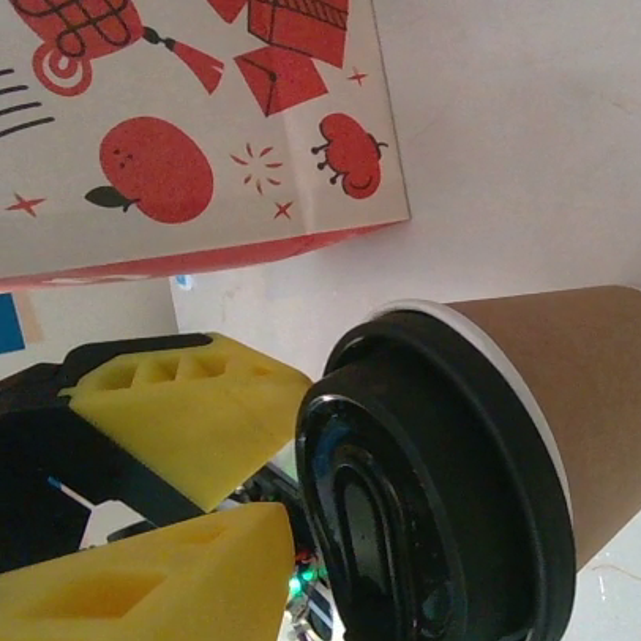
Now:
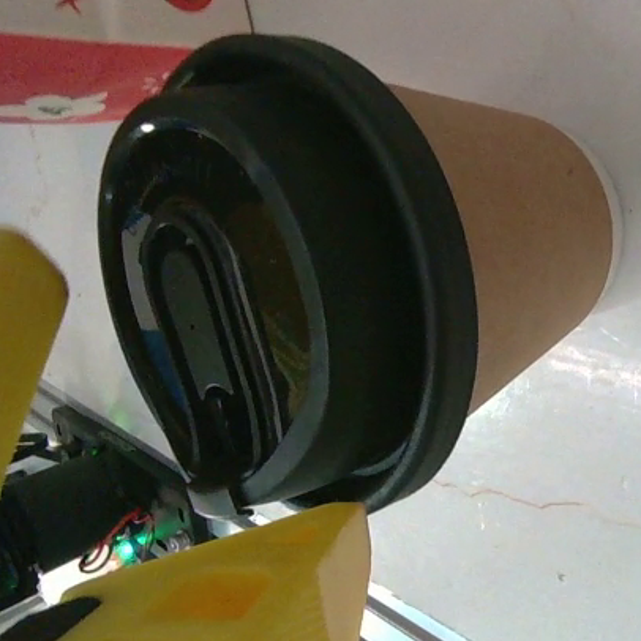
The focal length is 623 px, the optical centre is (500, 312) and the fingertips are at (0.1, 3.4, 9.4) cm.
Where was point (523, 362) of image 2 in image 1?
[634, 507]
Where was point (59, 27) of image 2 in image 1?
[276, 232]
